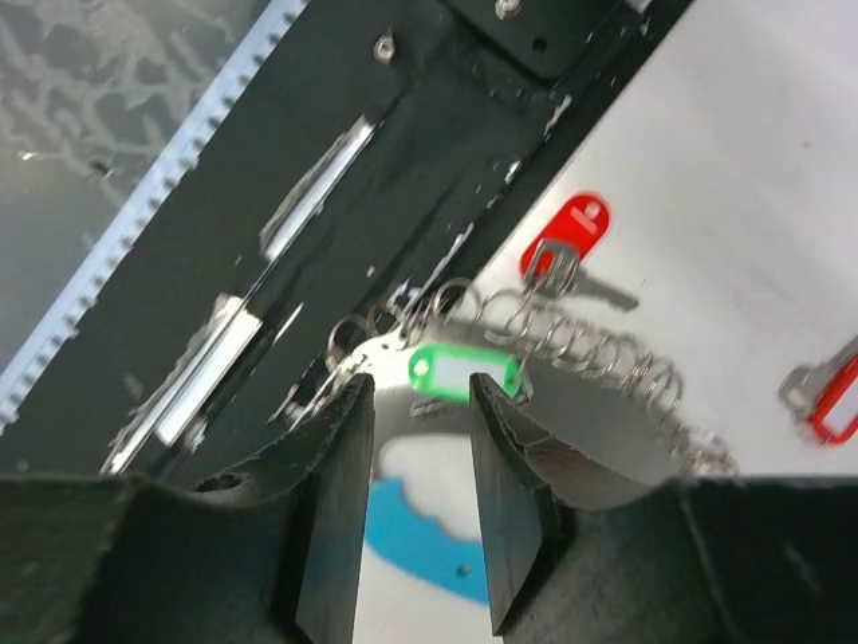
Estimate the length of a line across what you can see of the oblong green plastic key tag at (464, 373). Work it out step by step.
Actual span ≈ 4.9 cm
Opposite edges: (408, 370), (519, 377)
Span in pixels = √((519 - 408)² + (377 - 370)²) = 111 px
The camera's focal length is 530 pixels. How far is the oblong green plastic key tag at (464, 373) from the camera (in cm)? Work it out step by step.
Distance = focal length · actual span / span in pixels = 530 · 4.9 / 111 = 23.4 cm
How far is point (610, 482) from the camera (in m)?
0.074
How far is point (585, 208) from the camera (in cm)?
23.0
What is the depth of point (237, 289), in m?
0.228
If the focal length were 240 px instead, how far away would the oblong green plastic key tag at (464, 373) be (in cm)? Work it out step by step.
Distance = focal length · actual span / span in pixels = 240 · 4.9 / 111 = 10.6 cm
